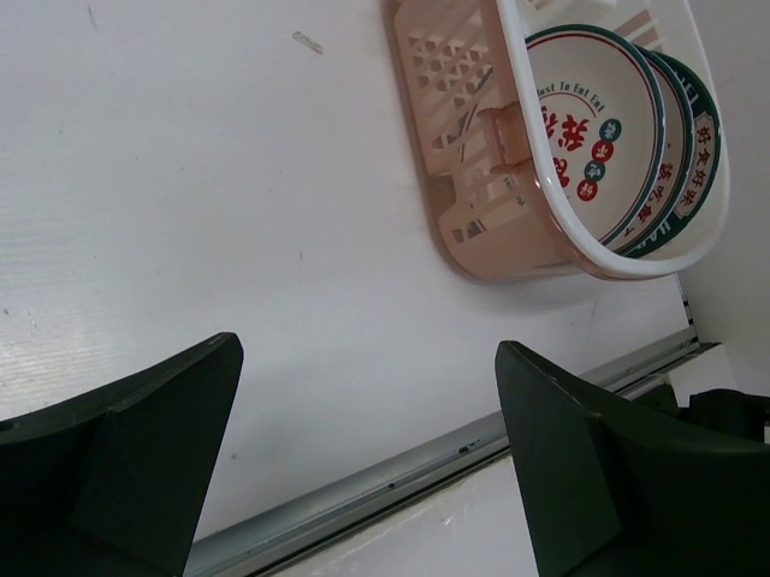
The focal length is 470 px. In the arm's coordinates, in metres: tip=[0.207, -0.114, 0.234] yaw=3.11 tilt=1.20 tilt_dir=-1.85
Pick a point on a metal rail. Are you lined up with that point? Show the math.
Metal rail: at (421, 463)
Spot straight below the gripper: (206, 380)
Gap right in the picture ≈ 0.192 m
Gap up in the picture ≈ -0.064 m
Picture right, in the arm's axes = (cos(yaw), sin(yaw)) = (cos(3.11), sin(3.11)) = (-1.000, 0.032)
Picture up, in the arm's axes = (-sin(yaw), cos(yaw)) = (-0.032, -1.000)
Move = gap right · picture right + gap up · picture up = 0.192 · (-1.000, 0.032) + (-0.064) · (-0.032, -1.000) = (-0.190, 0.070) m
Target = tip + move = (0.207, -0.114) + (-0.190, 0.070) = (0.017, -0.044) m
Distance to move = √((-0.190)² + 0.070²) = 0.202 m
Lined up (within 0.02 m)? 0.202 ≥ 0.02, so no
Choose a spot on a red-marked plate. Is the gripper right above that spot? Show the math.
Red-marked plate: at (590, 120)
Spot straight below the gripper: (206, 380)
Gap right in the picture ≈ 0.245 m
Gap up in the picture ≈ 0.213 m
Picture right, in the arm's axes = (cos(yaw), sin(yaw)) = (cos(3.11), sin(3.11)) = (-1.000, 0.032)
Picture up, in the arm's axes = (-sin(yaw), cos(yaw)) = (-0.032, -1.000)
Move = gap right · picture right + gap up · picture up = 0.245 · (-1.000, 0.032) + 0.213 · (-0.032, -1.000) = (-0.252, -0.205) m
Target = tip + move = (0.207, -0.114) + (-0.252, -0.205) = (-0.045, -0.319) m
Distance to move = √((-0.252)² + (-0.205)²) = 0.325 m
Lined up (within 0.02 m)? 0.325 ≥ 0.02, so no
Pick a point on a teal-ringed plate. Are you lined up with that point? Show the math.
Teal-ringed plate: at (700, 156)
Spot straight below the gripper: (206, 380)
Gap right in the picture ≈ 0.354 m
Gap up in the picture ≈ 0.199 m
Picture right, in the arm's axes = (cos(yaw), sin(yaw)) = (cos(3.11), sin(3.11)) = (-1.000, 0.032)
Picture up, in the arm's axes = (-sin(yaw), cos(yaw)) = (-0.032, -1.000)
Move = gap right · picture right + gap up · picture up = 0.354 · (-1.000, 0.032) + 0.199 · (-0.032, -1.000) = (-0.360, -0.188) m
Target = tip + move = (0.207, -0.114) + (-0.360, -0.188) = (-0.153, -0.302) m
Distance to move = √((-0.360)² + (-0.188)²) = 0.406 m
Lined up (within 0.02 m)? 0.406 ≥ 0.02, so no
